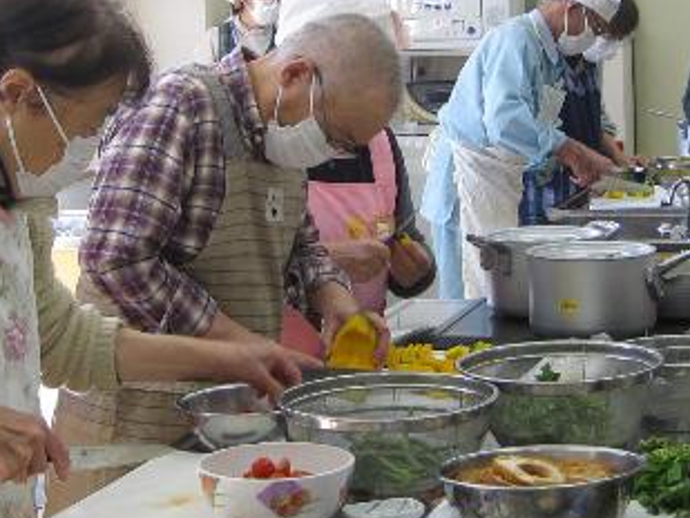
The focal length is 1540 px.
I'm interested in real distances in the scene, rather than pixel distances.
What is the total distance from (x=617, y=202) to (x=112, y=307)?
2.56 meters

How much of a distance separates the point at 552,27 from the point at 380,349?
273cm

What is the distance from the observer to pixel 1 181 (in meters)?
1.93

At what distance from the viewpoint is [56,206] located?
2.14m

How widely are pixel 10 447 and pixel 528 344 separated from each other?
2.89ft

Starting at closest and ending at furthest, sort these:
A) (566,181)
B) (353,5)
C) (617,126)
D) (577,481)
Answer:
1. (577,481)
2. (353,5)
3. (566,181)
4. (617,126)

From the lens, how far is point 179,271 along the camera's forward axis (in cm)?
247

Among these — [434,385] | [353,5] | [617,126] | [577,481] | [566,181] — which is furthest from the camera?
[617,126]

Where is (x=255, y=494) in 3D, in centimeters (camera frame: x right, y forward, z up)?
(-10, 177, -26)

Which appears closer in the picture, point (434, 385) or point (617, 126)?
point (434, 385)

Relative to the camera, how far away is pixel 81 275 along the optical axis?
8.21ft

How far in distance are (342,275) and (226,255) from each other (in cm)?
32

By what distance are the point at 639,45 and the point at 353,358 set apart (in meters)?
5.01

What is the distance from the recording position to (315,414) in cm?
208

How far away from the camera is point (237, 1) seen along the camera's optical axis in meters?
6.04

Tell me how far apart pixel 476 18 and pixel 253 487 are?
17.3 feet

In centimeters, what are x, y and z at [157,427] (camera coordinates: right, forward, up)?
(-29, 244, -26)

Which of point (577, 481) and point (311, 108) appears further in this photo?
point (311, 108)

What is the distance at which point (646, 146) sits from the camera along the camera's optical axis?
7307 mm

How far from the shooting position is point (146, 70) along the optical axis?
197cm

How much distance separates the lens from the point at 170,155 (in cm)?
240

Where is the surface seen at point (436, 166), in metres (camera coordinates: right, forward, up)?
(0.32, 5.34, 0.32)

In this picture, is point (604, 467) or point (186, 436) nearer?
point (604, 467)
